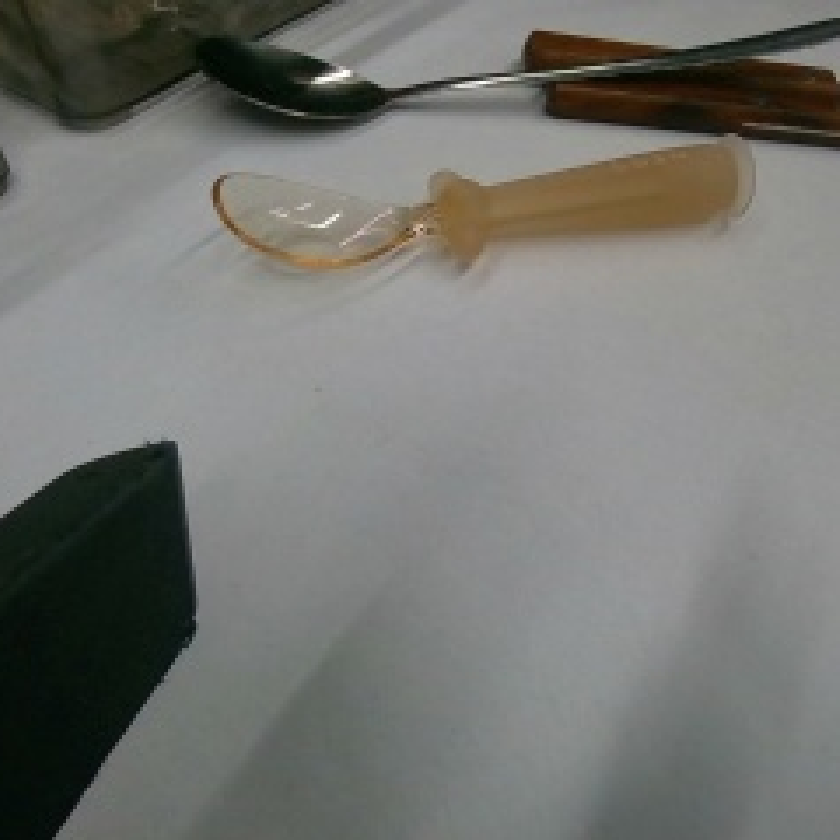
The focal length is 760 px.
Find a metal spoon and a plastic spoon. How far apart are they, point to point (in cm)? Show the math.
Metal spoon: pixel (288, 82), depth ≈ 19.9 cm
Plastic spoon: pixel (309, 225), depth ≈ 16.8 cm
Gap across the image ≈ 4.7 cm
Depth gap = 19.9 - 16.8 = 3.1 cm
Straight-line distance = √(gap across the image² + depth gap²) = √(4.7² + 3.1²) = 5.6 cm
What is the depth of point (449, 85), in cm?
21.9
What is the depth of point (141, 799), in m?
0.11
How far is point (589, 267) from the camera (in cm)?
18.6
